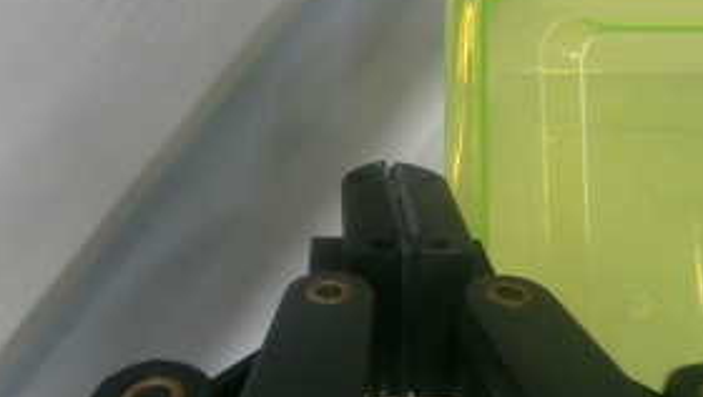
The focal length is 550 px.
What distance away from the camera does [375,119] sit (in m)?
0.15

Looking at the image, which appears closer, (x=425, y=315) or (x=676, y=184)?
(x=425, y=315)

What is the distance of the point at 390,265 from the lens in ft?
0.28

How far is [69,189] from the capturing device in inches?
5.43

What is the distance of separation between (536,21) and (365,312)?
0.11 m

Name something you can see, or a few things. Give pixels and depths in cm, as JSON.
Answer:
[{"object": "green lid", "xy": [674, 174], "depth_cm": 14.2}]

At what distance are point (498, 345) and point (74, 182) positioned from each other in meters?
0.12

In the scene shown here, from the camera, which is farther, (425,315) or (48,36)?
(48,36)

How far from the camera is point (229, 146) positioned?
0.15 meters

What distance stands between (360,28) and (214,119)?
4.8 cm

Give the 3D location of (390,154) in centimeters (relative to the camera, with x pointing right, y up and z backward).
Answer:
(1.1, 1.2, -14.9)

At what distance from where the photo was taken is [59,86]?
0.14 metres

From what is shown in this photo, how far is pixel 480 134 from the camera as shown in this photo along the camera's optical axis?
0.15 meters

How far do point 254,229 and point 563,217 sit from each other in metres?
0.08

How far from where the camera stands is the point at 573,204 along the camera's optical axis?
14.3 cm

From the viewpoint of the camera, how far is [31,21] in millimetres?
147

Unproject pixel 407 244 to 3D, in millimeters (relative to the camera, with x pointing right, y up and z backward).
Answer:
(9, -7, -87)
